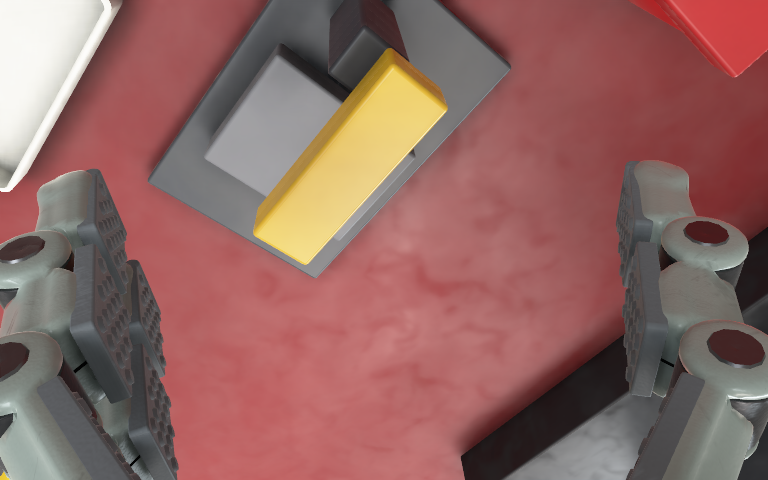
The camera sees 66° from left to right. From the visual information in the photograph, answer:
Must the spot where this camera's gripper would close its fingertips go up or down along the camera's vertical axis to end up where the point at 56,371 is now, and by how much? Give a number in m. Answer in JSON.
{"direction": "down", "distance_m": 0.024}

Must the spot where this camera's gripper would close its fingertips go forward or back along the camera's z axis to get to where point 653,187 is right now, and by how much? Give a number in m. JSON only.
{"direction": "back", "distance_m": 0.018}

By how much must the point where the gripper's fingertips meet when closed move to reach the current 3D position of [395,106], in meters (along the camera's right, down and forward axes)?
(0.006, -0.044, 0.073)

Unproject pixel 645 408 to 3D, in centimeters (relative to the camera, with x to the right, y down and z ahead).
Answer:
(19.0, 12.2, 43.3)

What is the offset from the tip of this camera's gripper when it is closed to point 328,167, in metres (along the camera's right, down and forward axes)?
(-0.019, -0.023, 0.086)

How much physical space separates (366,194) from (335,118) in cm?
3.2

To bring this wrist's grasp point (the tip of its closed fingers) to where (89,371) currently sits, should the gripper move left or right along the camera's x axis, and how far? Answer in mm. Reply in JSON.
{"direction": "left", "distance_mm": 46}

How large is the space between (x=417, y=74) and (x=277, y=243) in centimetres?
8.9

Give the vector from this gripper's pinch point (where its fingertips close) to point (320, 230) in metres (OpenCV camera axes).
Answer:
(-0.024, 0.001, 0.102)

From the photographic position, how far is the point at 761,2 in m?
0.210

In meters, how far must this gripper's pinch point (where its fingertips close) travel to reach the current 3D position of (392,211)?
0.231

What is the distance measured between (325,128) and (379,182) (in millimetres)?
31

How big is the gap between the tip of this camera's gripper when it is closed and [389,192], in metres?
0.213

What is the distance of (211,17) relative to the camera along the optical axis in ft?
0.996

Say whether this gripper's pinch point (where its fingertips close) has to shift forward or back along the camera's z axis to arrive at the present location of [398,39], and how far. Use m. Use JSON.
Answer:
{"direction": "forward", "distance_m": 0.104}

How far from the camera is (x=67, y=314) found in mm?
93

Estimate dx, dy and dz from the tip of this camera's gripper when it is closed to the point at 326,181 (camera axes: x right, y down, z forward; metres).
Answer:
(-0.021, -0.018, 0.089)

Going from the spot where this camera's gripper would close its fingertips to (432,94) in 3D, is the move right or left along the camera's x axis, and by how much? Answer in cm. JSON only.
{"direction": "right", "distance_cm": 2.0}

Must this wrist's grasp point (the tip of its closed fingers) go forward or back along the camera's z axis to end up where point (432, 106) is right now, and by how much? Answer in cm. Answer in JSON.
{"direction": "forward", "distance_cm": 7.4}

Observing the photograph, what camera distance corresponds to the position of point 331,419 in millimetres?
485
